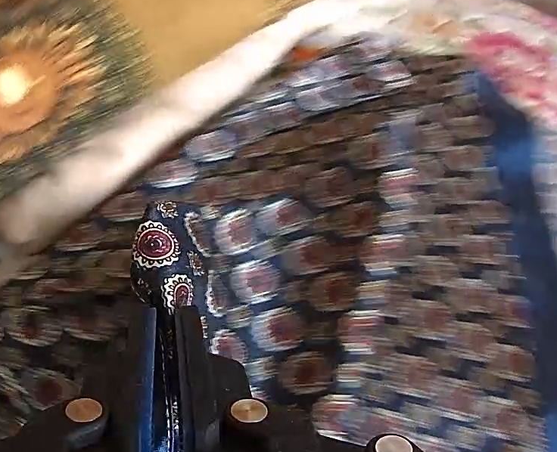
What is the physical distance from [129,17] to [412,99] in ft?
0.504

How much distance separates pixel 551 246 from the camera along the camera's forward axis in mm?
202

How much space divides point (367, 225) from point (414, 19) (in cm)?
89.4

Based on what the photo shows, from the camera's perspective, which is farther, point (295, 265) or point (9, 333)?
point (295, 265)

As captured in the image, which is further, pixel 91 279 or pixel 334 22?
pixel 334 22

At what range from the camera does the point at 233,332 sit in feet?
0.541

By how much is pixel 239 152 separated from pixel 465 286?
4.62 inches

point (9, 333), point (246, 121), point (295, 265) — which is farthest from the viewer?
point (246, 121)

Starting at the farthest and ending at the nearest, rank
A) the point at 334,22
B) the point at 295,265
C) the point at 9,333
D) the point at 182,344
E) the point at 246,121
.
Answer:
the point at 334,22, the point at 246,121, the point at 295,265, the point at 9,333, the point at 182,344

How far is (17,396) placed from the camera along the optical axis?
0.430 ft

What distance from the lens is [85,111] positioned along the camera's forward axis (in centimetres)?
17.9

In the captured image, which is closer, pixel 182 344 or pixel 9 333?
pixel 182 344

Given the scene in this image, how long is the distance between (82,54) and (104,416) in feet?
0.497

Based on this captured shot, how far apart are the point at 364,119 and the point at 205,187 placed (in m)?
0.092

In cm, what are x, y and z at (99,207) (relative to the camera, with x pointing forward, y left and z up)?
(19.3, 7.7, 0.8)

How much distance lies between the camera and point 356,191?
20.6 cm

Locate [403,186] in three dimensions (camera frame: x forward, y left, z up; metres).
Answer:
(0.209, -0.057, 0.017)

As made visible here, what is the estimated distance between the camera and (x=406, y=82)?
0.257m

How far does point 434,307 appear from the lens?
17.6 cm

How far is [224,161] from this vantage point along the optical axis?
0.212 meters

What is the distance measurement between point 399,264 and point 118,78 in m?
0.139

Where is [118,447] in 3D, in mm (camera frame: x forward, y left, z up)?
(69, 25, -38)

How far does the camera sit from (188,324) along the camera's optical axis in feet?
0.341
